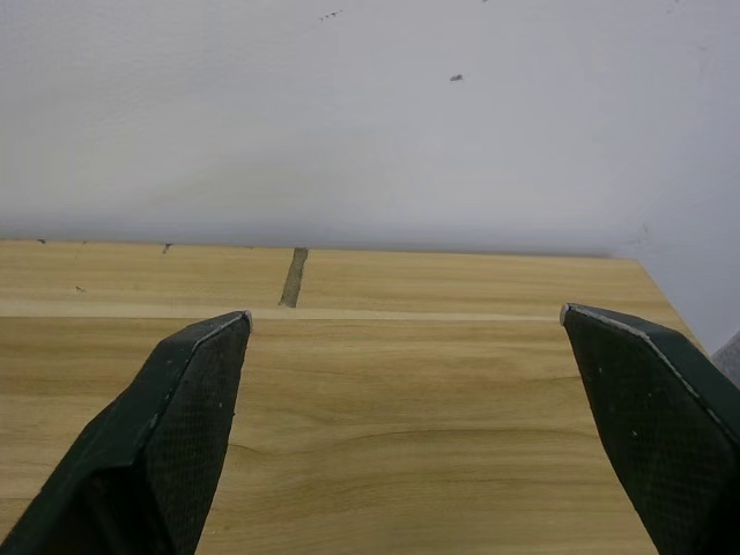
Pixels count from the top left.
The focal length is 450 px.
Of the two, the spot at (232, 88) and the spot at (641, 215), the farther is the spot at (641, 215).
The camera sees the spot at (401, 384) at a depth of 0.219 m.
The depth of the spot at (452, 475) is 0.186 m.
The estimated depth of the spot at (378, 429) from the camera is 0.198 m.
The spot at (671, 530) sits 0.067 m from the camera.
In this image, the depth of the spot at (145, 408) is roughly 0.062 m.
